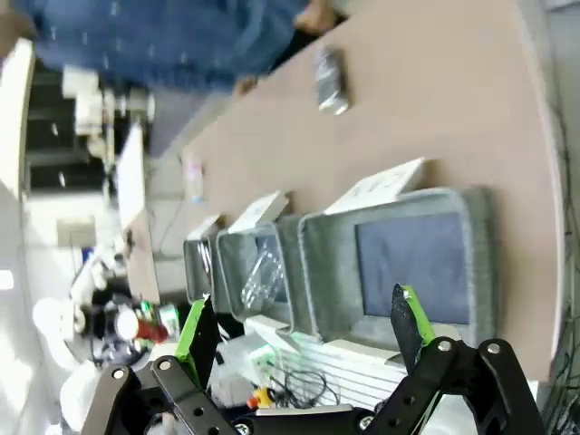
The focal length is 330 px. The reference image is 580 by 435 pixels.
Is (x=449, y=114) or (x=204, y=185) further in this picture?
(x=204, y=185)

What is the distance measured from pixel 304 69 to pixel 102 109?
15.557 feet

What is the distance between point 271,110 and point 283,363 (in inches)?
30.35

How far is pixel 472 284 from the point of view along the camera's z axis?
0.311m

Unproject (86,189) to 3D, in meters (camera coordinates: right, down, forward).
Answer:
(-3.582, -0.592, 5.040)

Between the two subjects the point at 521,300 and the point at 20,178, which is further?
the point at 20,178

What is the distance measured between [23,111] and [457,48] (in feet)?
20.472

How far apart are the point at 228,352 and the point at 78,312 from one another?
0.619 meters

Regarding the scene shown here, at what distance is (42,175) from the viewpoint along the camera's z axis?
4580mm

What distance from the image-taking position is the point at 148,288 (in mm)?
2083

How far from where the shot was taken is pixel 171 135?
13.018ft

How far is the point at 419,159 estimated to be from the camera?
16.31 inches

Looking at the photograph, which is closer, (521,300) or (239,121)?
(521,300)

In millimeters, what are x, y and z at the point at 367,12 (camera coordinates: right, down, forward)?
(133, -365, 479)

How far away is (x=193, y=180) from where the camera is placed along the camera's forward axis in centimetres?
108.2

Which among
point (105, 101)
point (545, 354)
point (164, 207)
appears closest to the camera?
point (545, 354)

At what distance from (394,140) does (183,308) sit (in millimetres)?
1851

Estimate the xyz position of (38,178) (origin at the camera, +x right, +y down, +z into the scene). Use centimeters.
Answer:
(-437.5, -79.0, 453.2)

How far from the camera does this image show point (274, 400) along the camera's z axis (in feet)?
3.608

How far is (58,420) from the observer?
3364 mm

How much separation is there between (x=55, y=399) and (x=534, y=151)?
6.004 m

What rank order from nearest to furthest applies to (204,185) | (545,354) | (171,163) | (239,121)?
(545,354) → (239,121) → (204,185) → (171,163)

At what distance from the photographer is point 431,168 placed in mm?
435
